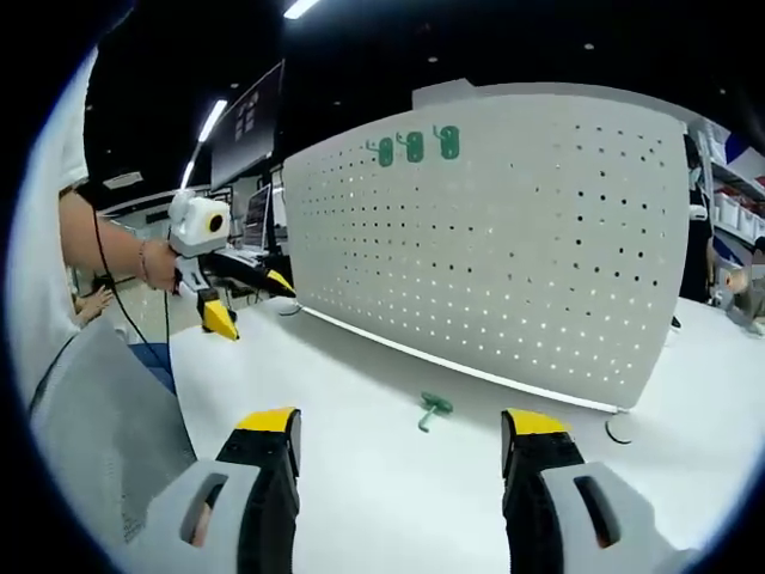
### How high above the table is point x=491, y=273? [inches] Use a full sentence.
Point x=491, y=273 is 6.1 inches above the table.

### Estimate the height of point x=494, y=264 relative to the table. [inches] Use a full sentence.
Relative to the table, the height of point x=494, y=264 is 6.5 inches.

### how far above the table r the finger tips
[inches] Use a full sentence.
The fingertips are 5.3 inches off the table.

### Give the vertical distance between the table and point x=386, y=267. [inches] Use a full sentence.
Point x=386, y=267 is 5.5 inches above the table.

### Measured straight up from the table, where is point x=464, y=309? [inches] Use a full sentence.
Point x=464, y=309 is 3.9 inches above the table.

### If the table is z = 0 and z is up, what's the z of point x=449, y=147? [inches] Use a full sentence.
Point x=449, y=147 is 12.2 inches above the table.

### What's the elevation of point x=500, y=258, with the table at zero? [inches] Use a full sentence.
Measured up from the table, point x=500, y=258 is at 6.8 inches.

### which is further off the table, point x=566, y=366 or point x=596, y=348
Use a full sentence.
The one that's higher is point x=596, y=348.

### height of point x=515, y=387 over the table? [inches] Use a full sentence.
Point x=515, y=387 is 0.0 inches above the table.

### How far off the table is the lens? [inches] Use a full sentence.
The camera is 9.1 inches above the table.

